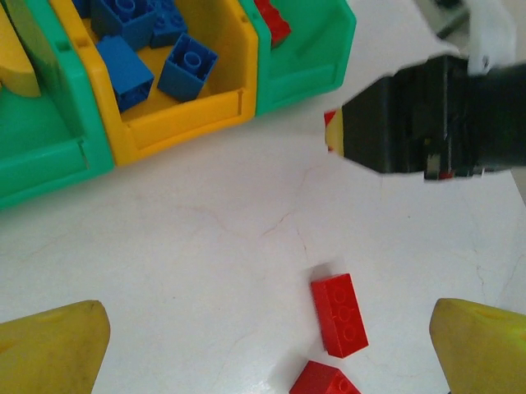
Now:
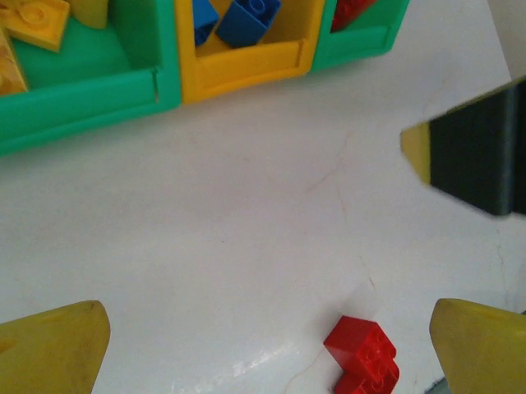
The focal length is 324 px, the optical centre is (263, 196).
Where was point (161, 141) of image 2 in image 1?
[104, 202]
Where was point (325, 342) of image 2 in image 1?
[290, 391]
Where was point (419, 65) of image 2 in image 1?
hidden
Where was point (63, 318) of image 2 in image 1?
on the gripper
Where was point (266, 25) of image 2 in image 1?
[203, 79]
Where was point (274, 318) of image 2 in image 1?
[232, 373]
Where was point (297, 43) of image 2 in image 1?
[236, 93]
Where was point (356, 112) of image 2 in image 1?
[313, 148]
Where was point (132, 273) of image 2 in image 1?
hidden
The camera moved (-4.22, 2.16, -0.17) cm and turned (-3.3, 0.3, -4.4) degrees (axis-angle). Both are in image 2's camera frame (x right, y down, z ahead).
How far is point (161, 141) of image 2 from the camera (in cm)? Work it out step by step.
Match in image 1: (104, 202)
Lens distortion: small
With the camera's turn undone = (104, 202) rotated by (3.3, -0.3, 4.4) degrees = (102, 171)
Disparity in x = 102 − 161 = -59 px
Pixels from centre = 102 − 263 = -161 px
Depth = (focal length × move right − pixels from centre × move ahead) / disparity = (324 × (-4.22) − (-161) × (-0.17)) / (-59) = (-1367.28 − 27.37) / (-59) = -1394.65 / (-59) = 23.6 cm
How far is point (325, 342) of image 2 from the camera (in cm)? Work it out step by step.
Match in image 1: (290, 391)
Lens distortion: small
With the camera's turn undone = (290, 391) rotated by (3.3, -0.3, 4.4) degrees = (274, 368)
Disparity in x = 274 − 325 = -51 px
Pixels from centre = 274 − 263 = 11 px
Depth = (focal length × move right − pixels from centre × move ahead) / disparity = (324 × (-4.22) − 11 × (-0.17)) / (-51) = (-1367.28 − (-1.87)) / (-51) = -1365.41 / (-51) = 26.8 cm
